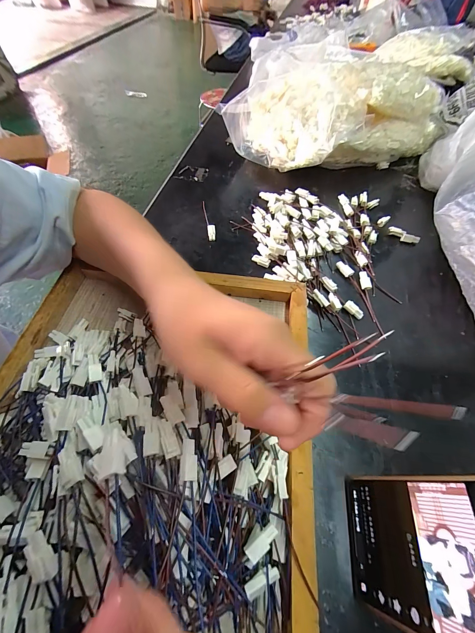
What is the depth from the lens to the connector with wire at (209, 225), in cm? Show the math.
Edge pixels: (204, 201), (211, 241)
True size across the line of sight ≈ 6.5 cm
Apparent size = sqrt((211 - 204)^2 + (241 - 201)^2) = 41 px
Focal length ≈ 270 px
Depth = focal length * true size / apparent size = 270 * 6.5 / 41 = 42.8 cm
